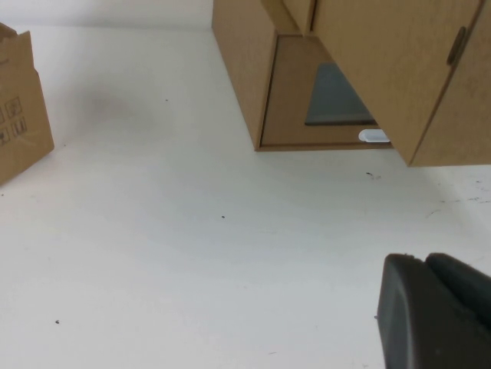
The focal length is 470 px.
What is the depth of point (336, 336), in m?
0.357
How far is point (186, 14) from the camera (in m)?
0.763
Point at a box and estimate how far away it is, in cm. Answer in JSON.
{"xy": [383, 62], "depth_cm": 31.7}
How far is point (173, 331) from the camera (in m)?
0.345
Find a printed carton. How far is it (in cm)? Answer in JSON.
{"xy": [19, 108], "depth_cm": 42.4}
